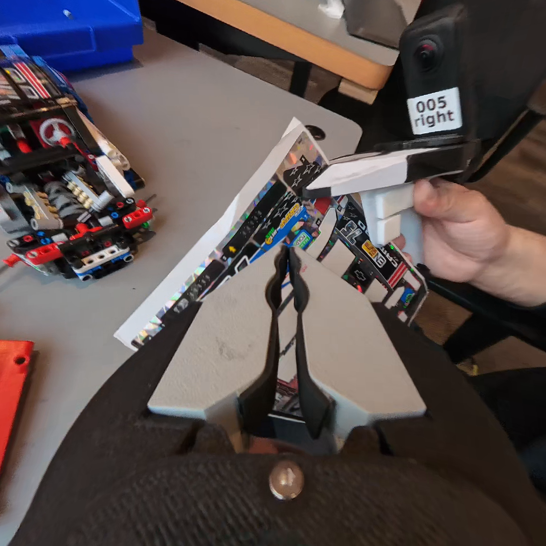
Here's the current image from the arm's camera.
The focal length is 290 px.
For this photo, is the sticker sheet at pixel (253, 225) or the grey table at pixel (185, 108) closer to the camera? sticker sheet
distance from camera to the point at (381, 422)? (in cm) Just the number. 6.1
Depth of the point at (286, 339) from the viewer? (in cm) Just the number. 17.7
